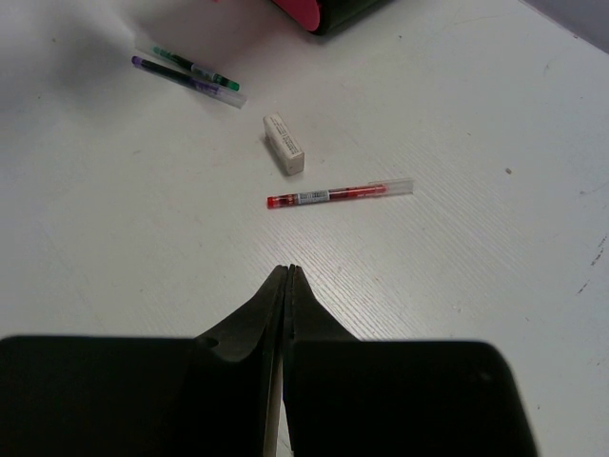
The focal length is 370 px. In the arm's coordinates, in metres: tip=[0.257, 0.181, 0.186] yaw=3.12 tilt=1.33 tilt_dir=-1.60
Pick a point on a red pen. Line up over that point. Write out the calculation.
Red pen: at (338, 194)
Spot straight below the gripper: (292, 343)
Error right in the picture ≈ 0.040 m
Error up in the picture ≈ 0.136 m
Picture right, in the arm's axes = (cos(yaw), sin(yaw)) = (cos(3.12), sin(3.12)) = (-1.000, 0.022)
Picture up, in the arm's axes = (-sin(yaw), cos(yaw)) = (-0.022, -1.000)
Move = error right * picture right + error up * picture up = 0.040 * (-1.000, 0.022) + 0.136 * (-0.022, -1.000) = (-0.043, -0.135) m
New position = tip + move = (0.257, 0.181) + (-0.043, -0.135) = (0.214, 0.046) m
Length of the move = sqrt((-0.043)^2 + (-0.135)^2) = 0.142 m
Lined up already (within 0.02 m)? 0.142 >= 0.02, so no
